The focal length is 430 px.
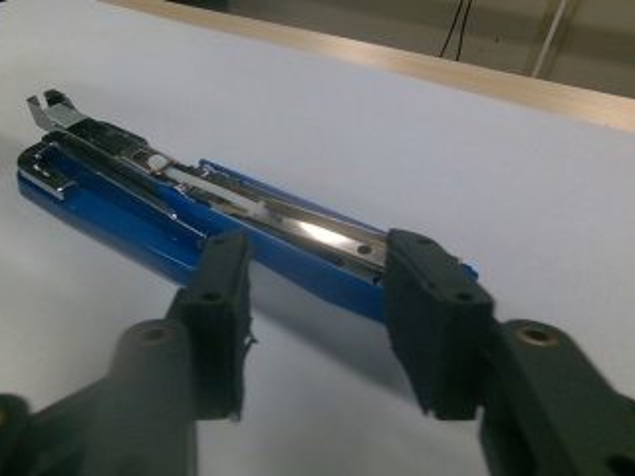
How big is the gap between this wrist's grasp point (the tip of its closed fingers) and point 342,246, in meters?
0.02

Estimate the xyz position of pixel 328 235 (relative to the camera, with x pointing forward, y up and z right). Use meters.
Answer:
(0.138, 0.001, 0.003)

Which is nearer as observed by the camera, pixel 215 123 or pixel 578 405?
pixel 578 405

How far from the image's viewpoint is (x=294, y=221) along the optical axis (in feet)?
0.47

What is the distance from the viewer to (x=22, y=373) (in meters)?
0.14

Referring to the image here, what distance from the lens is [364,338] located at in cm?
15.3

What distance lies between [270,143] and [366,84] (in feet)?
0.32

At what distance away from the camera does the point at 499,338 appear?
0.07 metres

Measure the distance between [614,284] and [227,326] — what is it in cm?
16.5

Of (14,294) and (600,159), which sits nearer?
(14,294)

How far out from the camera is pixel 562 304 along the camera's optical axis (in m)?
0.17

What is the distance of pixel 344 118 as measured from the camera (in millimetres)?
267

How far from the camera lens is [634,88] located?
119.6 centimetres

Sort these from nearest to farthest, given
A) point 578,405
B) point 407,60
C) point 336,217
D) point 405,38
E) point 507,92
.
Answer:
point 578,405 → point 336,217 → point 507,92 → point 407,60 → point 405,38

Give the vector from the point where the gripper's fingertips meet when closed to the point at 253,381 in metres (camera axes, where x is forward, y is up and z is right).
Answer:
(0.026, -0.040, -0.020)

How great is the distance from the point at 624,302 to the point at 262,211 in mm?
138

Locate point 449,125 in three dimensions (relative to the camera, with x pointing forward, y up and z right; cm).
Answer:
(26.2, 6.6, 7.7)

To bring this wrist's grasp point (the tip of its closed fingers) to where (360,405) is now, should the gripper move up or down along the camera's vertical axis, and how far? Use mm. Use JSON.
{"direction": "down", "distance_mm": 46}

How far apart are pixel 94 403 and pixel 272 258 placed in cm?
8.8

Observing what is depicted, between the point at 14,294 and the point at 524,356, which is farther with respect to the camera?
the point at 14,294

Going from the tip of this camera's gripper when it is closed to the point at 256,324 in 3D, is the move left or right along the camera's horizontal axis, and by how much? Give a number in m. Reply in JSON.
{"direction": "left", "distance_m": 0.021}

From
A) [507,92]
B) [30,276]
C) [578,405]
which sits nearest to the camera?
[578,405]

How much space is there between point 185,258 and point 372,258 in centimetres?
7.9

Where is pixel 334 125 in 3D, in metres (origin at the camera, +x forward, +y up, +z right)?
(0.258, 0.067, 0.009)

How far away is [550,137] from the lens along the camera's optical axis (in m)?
0.26

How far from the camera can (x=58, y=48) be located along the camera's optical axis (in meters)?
0.34

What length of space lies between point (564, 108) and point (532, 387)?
32.9cm
